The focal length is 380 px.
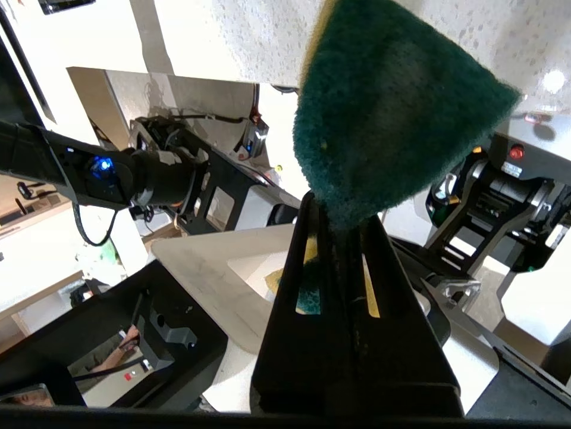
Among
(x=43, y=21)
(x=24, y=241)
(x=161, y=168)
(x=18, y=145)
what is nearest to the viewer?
(x=18, y=145)

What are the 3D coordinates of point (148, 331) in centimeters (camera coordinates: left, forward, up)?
(9.5, 27.1, -8.1)

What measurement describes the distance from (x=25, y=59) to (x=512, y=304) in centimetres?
149.7

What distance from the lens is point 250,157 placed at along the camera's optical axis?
193.6 cm

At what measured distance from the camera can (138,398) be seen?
0.713 ft

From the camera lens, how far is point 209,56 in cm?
43.6

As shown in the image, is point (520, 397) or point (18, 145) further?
point (18, 145)

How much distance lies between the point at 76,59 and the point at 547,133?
3.180 feet

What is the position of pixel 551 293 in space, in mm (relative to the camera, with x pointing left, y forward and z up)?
(-630, 886, -187)

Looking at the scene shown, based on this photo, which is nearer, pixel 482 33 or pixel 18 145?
pixel 482 33

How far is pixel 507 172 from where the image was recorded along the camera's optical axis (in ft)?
2.80

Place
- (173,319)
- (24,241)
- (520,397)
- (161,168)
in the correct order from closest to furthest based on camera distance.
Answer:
1. (173,319)
2. (520,397)
3. (161,168)
4. (24,241)

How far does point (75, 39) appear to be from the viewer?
0.74m

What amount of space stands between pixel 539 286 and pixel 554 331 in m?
0.13

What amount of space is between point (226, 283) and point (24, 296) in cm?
323.3

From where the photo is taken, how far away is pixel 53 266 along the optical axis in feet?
9.70

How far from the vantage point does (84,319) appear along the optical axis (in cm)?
26.0

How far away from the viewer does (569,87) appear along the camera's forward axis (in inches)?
7.81

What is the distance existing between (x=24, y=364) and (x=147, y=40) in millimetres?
433

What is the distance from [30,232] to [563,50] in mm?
3322

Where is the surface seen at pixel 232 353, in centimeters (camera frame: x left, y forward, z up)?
(3.3, 24.3, -8.7)

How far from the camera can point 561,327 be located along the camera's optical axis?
0.90 metres

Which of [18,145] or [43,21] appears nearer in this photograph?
[18,145]
